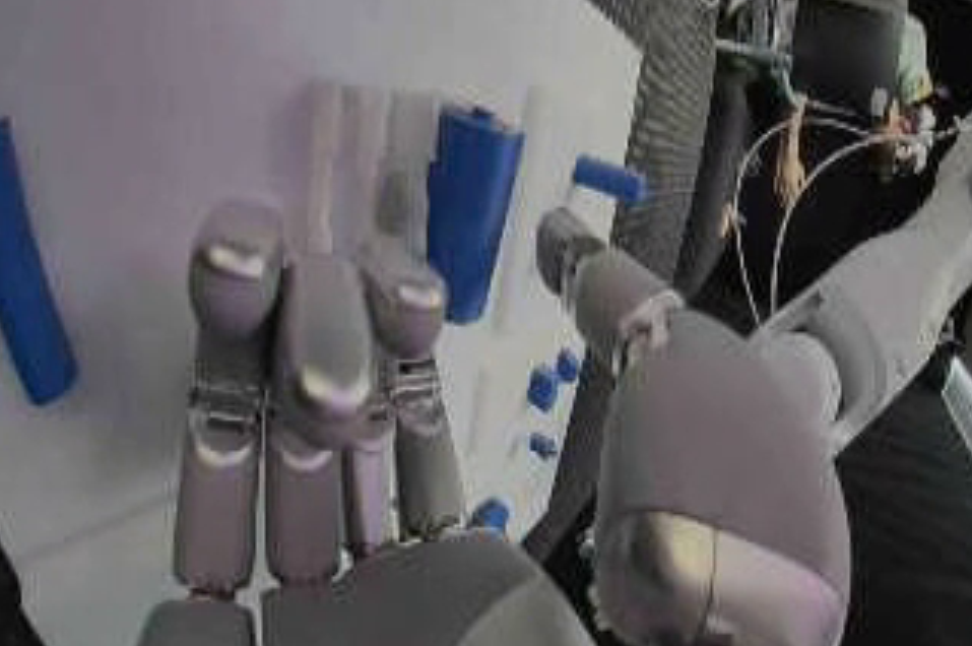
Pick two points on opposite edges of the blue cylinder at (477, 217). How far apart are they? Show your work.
Physical span ≈ 2.8 cm
Edge pixels: (430, 208), (508, 224)
Apparent span = √((508 - 430)² + (224 - 208)²) = 80 px
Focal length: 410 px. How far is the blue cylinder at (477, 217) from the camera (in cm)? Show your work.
Distance from the camera = focal length · physical span / apparent span = 410 · 2.8 / 80 = 14.3 cm
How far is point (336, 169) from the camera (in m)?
0.13
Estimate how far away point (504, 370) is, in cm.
25.1
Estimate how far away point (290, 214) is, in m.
0.12
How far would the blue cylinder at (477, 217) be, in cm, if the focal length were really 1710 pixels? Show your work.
Distance from the camera = focal length · physical span / apparent span = 1710 · 2.8 / 80 = 59.9 cm
